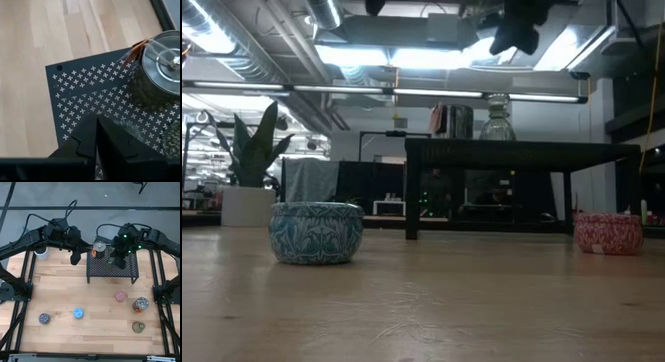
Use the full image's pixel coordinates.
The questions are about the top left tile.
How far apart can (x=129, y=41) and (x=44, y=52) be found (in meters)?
0.22

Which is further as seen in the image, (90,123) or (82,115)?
(82,115)

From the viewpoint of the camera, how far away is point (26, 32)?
471 millimetres

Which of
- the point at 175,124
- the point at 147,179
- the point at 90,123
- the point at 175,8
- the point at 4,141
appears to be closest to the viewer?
the point at 147,179

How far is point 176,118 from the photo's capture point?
26.1cm

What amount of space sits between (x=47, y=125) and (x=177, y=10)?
1.56 meters

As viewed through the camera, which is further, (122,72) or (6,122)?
(6,122)

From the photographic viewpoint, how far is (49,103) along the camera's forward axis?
0.41 metres

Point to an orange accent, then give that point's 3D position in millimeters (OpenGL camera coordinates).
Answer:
[140,48], at (56, 47, -201)

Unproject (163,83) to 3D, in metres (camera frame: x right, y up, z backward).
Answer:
(0.077, 0.007, -0.188)

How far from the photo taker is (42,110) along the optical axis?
0.40 metres

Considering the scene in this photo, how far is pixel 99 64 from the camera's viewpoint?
289 millimetres

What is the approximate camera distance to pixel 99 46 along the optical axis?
454 millimetres

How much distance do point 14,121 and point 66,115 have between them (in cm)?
19.4

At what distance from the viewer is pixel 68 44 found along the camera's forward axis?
1.500 feet

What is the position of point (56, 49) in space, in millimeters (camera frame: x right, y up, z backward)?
(-86, 104, -453)

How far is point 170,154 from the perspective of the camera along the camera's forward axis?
23.8cm

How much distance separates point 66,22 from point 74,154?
470mm
